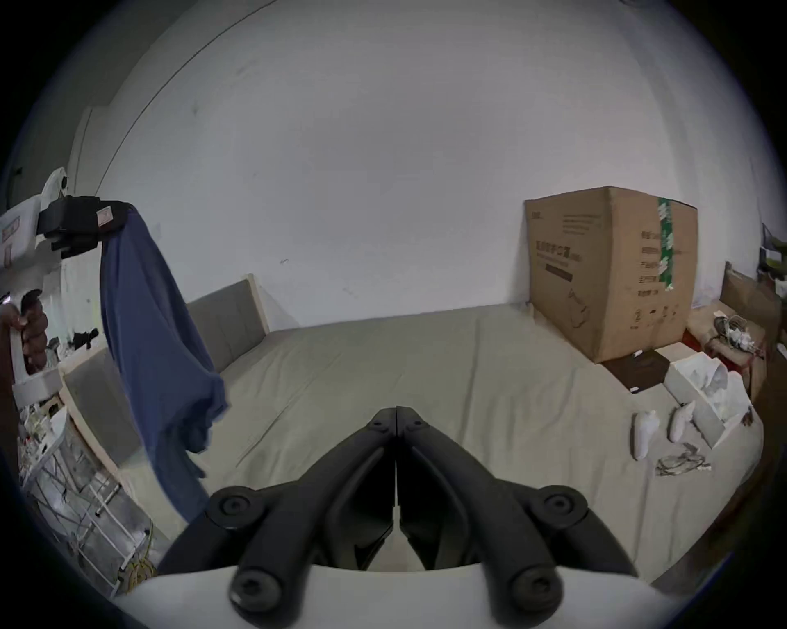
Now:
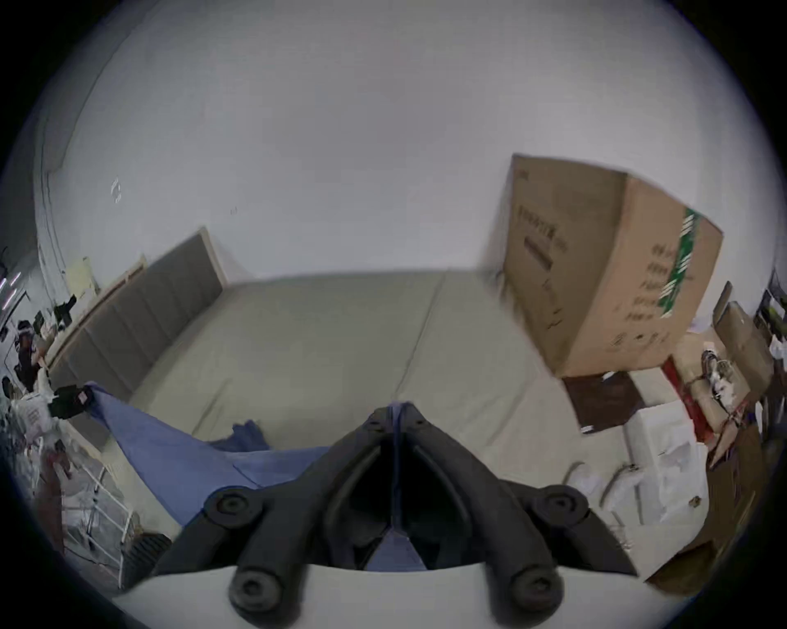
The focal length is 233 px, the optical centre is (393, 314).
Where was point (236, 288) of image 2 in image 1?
[280, 333]
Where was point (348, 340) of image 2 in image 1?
[412, 361]
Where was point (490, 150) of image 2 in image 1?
[506, 200]
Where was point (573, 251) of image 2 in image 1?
[585, 258]
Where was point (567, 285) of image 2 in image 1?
[586, 285]
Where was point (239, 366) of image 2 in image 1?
[303, 390]
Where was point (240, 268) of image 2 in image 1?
[285, 314]
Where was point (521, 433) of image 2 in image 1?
[582, 403]
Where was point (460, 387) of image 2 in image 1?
[522, 380]
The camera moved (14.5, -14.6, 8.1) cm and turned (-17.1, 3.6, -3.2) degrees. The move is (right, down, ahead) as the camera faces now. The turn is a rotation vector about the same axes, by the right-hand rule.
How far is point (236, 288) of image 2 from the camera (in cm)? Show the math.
Same point in image 1: (280, 333)
Lens distortion: too large to triangulate
Depth by eye ≈ 108.3 cm
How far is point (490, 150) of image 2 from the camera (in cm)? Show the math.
Same point in image 1: (506, 200)
Lens distortion: too large to triangulate
Depth by eye ≈ 67.5 cm
